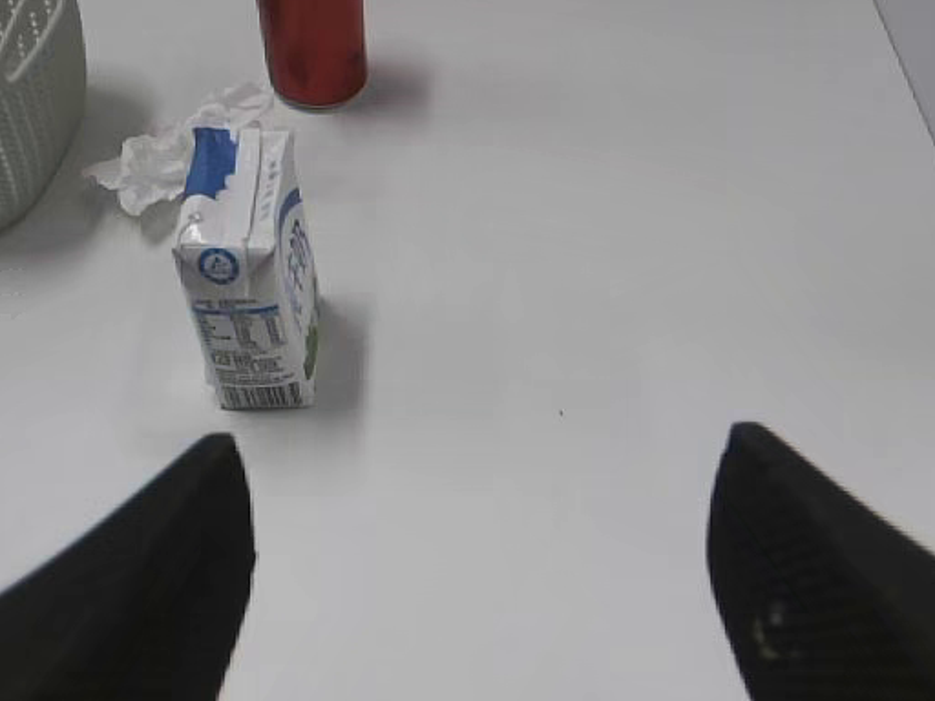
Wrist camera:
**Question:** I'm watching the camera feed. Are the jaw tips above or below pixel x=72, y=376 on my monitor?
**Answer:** below

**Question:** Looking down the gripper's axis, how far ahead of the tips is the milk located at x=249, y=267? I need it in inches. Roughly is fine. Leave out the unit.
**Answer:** 7

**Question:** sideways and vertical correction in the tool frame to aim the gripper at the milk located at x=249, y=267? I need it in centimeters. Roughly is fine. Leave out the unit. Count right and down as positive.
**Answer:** -8, 4

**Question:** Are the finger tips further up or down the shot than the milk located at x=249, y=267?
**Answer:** down

